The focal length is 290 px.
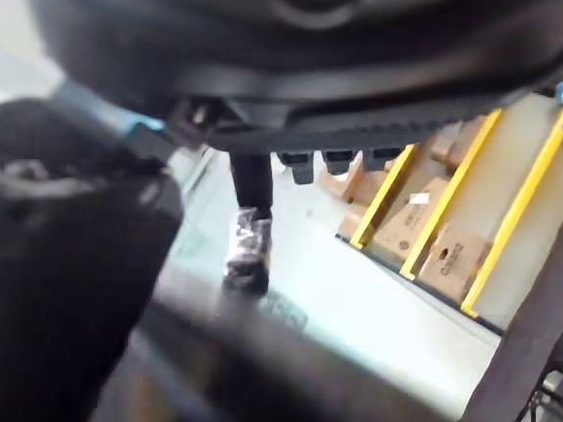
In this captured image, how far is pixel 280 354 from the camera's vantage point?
0.183 feet

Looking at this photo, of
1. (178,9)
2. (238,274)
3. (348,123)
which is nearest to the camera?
(178,9)

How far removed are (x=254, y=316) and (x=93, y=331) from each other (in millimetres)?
30

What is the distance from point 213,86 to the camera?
0.052m

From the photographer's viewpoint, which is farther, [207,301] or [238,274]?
[238,274]

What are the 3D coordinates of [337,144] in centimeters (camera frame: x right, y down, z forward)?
(1.6, -1.8, 8.0)

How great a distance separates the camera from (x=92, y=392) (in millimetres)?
52

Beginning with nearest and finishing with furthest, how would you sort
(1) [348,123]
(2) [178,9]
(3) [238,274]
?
(2) [178,9], (1) [348,123], (3) [238,274]

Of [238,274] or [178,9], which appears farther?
[238,274]

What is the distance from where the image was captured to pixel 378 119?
0.062 meters

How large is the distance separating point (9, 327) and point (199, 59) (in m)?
0.049

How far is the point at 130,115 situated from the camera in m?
0.058

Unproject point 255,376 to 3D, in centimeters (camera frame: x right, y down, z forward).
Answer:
(-0.4, 2.9, 5.1)

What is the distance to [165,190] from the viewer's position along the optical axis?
6.1cm

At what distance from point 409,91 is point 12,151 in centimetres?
6.8

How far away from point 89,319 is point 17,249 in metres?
0.015

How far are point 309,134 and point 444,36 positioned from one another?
3.2 centimetres

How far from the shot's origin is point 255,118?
0.062 metres

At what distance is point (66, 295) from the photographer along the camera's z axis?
4.8cm

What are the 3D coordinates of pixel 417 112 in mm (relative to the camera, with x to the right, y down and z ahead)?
(28, -20, 59)

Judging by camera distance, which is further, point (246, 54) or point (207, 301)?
point (207, 301)

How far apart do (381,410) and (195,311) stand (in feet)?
0.132

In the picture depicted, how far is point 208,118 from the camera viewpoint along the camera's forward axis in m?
0.060
